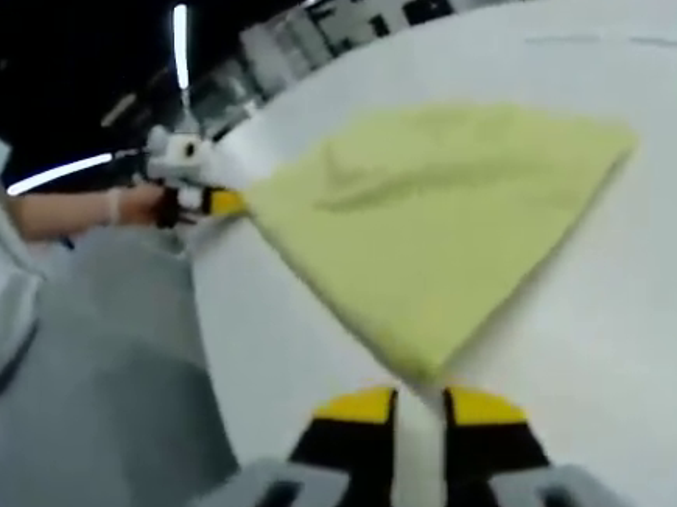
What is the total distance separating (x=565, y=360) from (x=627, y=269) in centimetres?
5.2

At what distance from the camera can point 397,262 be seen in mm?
183

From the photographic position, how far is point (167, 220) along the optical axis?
453 millimetres

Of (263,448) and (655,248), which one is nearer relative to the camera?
(655,248)

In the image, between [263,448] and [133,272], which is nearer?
[263,448]

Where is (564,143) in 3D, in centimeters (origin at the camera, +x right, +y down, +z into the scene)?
(14.5, -7.3, 16.8)

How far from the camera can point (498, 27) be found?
0.523 meters

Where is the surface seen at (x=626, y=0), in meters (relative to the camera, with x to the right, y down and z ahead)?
(0.605, -0.583, 0.340)

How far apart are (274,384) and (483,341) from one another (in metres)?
0.121

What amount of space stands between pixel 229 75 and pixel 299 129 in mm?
5305

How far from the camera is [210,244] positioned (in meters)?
0.423

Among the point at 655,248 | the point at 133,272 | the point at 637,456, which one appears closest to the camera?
the point at 637,456

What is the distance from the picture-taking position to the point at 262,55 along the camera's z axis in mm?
4790

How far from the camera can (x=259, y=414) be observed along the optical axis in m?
0.170

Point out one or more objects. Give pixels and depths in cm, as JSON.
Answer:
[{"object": "garment", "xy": [438, 215], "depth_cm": 19.0}]

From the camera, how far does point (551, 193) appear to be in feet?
0.485

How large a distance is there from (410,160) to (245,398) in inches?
8.58

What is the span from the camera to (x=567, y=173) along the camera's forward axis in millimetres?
151
